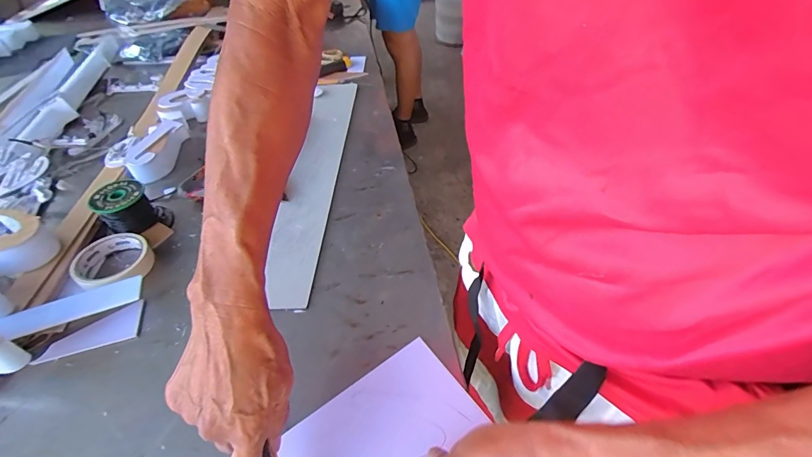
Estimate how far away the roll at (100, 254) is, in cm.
53.2
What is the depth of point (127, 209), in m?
0.55
